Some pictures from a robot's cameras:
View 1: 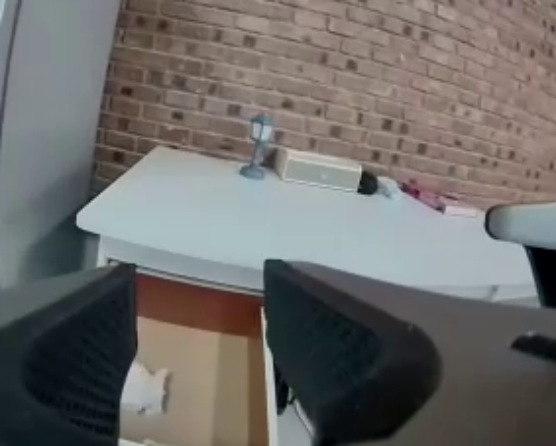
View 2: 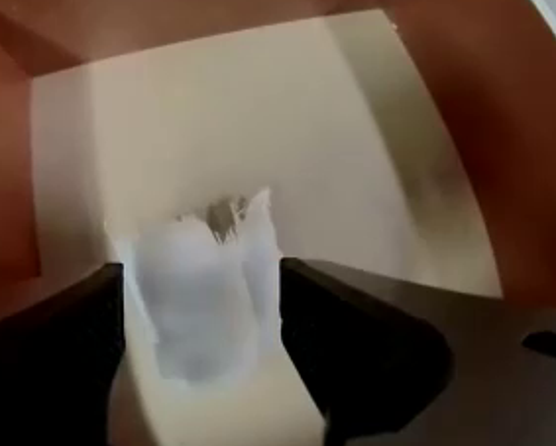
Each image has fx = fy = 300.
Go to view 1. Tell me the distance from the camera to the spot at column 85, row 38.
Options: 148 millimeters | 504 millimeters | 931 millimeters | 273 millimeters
504 millimeters
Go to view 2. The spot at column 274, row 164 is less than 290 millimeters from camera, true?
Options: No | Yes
Yes
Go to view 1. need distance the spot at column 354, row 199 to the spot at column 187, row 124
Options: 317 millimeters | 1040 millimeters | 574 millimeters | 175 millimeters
574 millimeters
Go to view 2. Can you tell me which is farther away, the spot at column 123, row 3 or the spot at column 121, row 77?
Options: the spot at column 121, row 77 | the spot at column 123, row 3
the spot at column 121, row 77
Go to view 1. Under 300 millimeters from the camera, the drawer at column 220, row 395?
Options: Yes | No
No
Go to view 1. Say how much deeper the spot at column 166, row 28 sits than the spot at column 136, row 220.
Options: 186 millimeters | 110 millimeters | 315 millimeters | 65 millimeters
315 millimeters
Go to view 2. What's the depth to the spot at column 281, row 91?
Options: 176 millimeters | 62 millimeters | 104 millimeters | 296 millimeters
176 millimeters
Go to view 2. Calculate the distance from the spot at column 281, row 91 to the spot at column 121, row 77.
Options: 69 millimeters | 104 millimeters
104 millimeters
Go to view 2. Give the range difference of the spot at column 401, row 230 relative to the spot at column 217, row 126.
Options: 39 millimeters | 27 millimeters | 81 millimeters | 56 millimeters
27 millimeters
